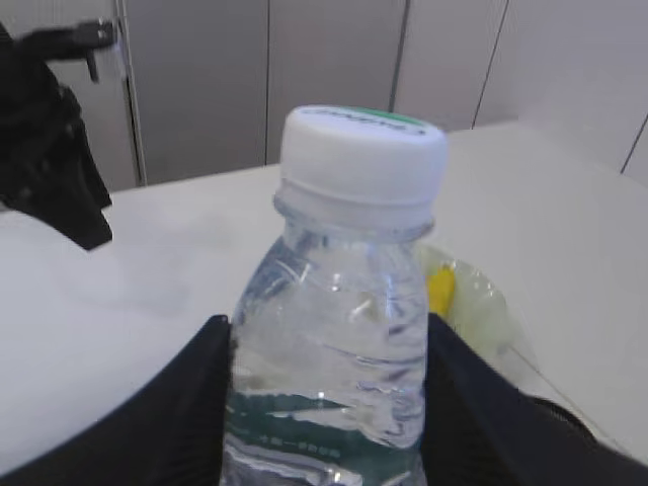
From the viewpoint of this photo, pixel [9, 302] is 60.2 centimeters away.
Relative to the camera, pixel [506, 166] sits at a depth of 105.6 centimeters.
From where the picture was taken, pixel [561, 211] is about 91.7 centimeters away.
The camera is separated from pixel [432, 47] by 145.9 centimeters.
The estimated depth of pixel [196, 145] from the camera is 139.4 centimeters.
